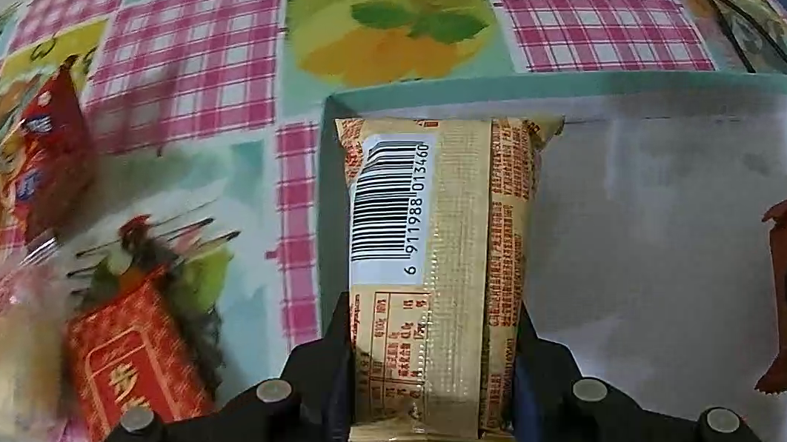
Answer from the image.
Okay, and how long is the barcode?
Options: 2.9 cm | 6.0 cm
2.9 cm
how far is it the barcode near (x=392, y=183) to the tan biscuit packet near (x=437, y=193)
1.1 cm
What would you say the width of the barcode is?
1.7 cm
